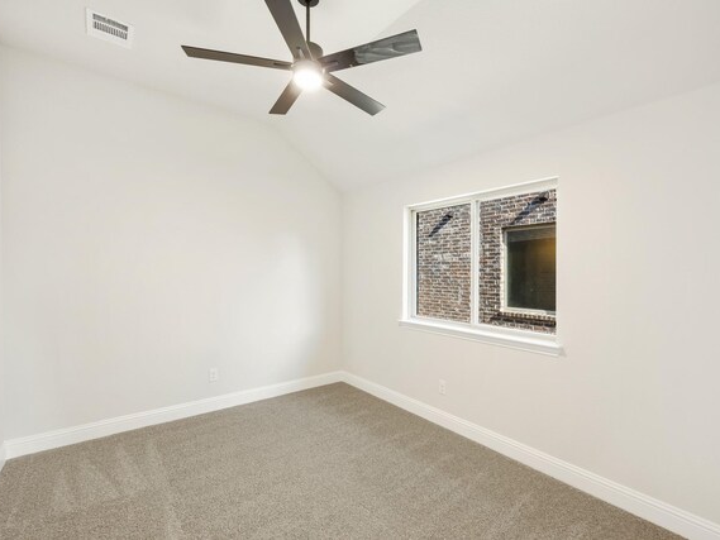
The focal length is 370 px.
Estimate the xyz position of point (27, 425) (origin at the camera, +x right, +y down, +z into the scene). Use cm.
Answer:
(-247, 116, 282)

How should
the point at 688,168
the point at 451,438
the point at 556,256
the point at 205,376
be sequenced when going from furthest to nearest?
the point at 205,376 > the point at 451,438 > the point at 556,256 > the point at 688,168

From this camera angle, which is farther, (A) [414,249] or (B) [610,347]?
(A) [414,249]

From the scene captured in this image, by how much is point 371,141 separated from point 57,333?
3002mm

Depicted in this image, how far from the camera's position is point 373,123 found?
3.19 m

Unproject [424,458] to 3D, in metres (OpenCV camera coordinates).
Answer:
(0.47, 1.37, 2.70)

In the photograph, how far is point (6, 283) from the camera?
2749 mm

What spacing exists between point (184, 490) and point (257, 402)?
1.46 m

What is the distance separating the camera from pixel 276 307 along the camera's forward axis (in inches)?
159

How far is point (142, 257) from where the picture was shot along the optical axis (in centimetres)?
326

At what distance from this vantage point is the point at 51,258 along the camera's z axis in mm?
2887

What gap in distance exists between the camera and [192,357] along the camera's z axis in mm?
3532

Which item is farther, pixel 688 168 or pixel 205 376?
pixel 205 376

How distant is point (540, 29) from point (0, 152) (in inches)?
142

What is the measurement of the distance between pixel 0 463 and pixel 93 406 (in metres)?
0.59

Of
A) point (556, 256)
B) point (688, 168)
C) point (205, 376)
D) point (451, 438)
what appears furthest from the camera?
point (205, 376)

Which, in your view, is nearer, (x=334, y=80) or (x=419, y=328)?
(x=334, y=80)

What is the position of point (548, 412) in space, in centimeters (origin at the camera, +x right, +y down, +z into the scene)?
(129, 97, 250)

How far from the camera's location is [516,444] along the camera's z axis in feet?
8.77

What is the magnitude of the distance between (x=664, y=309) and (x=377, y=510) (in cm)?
196

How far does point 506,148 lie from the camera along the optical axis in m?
2.75

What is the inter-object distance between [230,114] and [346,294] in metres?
2.29

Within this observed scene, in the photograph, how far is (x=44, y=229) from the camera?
9.40ft
